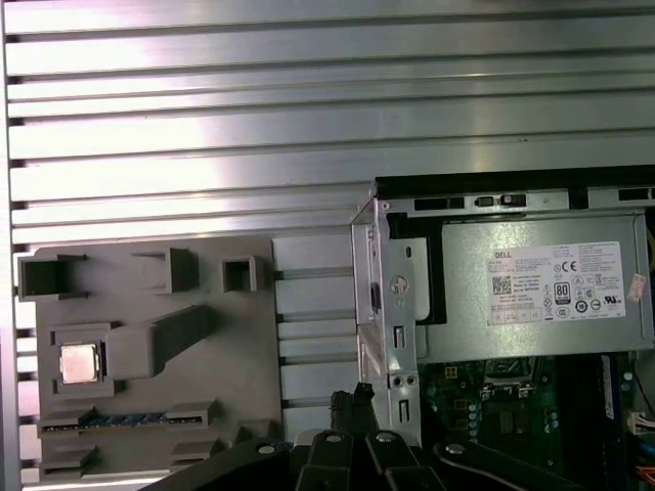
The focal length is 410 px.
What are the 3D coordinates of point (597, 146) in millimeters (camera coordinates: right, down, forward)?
(264, -102, 391)

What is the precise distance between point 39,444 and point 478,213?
0.430 metres

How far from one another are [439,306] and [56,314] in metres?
0.349

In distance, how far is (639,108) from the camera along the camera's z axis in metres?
0.392

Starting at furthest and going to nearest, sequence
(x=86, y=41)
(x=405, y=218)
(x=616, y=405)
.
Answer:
1. (x=86, y=41)
2. (x=616, y=405)
3. (x=405, y=218)

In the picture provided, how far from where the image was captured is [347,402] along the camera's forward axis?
0.153 meters

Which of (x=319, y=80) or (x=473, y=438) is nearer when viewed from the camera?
(x=473, y=438)

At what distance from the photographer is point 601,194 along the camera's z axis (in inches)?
8.56

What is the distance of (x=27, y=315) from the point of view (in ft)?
1.238

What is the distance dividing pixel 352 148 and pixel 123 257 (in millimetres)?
237

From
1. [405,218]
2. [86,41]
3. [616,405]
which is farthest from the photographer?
[86,41]

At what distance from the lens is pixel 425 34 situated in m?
0.391

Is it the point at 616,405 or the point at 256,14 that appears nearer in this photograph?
the point at 616,405

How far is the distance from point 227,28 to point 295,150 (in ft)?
0.451

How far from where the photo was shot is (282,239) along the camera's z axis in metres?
0.383

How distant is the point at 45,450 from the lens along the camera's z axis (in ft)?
1.201

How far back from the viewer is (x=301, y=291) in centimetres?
38.2

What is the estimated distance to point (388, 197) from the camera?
214 mm

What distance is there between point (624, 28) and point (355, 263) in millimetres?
352

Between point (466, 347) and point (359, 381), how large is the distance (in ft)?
0.556

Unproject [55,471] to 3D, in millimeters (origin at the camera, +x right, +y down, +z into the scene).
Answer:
(-234, 191, 347)

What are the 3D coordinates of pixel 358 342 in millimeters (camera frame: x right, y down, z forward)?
(30, 83, 372)

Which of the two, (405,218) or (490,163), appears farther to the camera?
(490,163)
